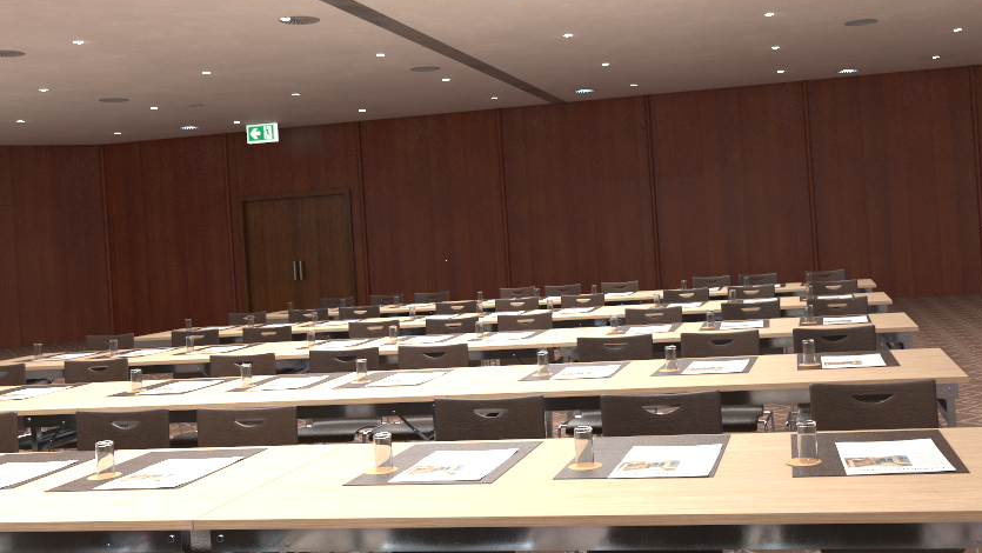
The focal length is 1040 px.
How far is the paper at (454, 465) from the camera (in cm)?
324.0
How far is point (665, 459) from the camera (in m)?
3.10
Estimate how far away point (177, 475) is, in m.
3.40
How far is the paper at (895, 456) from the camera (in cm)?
297.6
